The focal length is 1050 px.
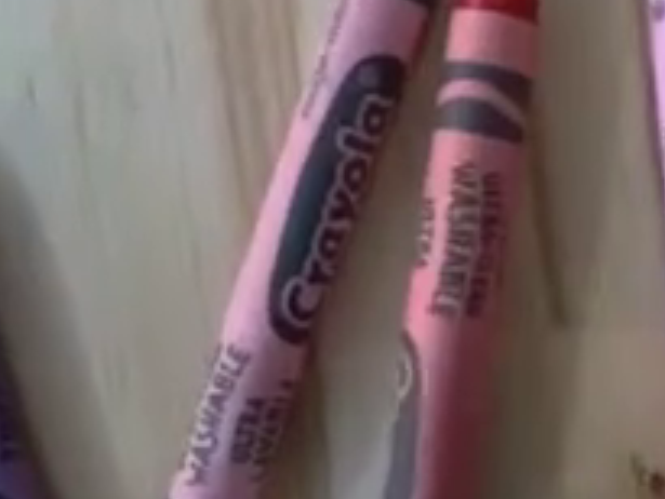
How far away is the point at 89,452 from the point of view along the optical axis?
0.375ft

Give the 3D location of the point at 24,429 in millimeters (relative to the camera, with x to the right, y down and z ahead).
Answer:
(-30, 19, 116)

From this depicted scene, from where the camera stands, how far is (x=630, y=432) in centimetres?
9.7

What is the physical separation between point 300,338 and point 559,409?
2.6 centimetres

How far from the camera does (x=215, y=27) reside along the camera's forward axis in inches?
4.27

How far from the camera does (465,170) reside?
0.098 metres

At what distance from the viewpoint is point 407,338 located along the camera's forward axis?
10.0 cm

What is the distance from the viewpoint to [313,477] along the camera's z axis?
107 millimetres

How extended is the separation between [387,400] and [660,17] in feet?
0.144

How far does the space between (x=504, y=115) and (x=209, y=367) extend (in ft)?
0.126

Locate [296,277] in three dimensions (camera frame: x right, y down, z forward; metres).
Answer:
(-0.003, 0.003, 0.104)

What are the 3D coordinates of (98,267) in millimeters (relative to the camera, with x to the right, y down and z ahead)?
(-22, 2, 113)

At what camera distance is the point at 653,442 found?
3.79 inches

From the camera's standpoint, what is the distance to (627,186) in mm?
97

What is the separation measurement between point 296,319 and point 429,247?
1.5 centimetres

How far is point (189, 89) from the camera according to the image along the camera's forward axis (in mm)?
109

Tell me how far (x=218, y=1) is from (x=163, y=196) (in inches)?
0.75

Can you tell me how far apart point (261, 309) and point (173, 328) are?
1.1cm
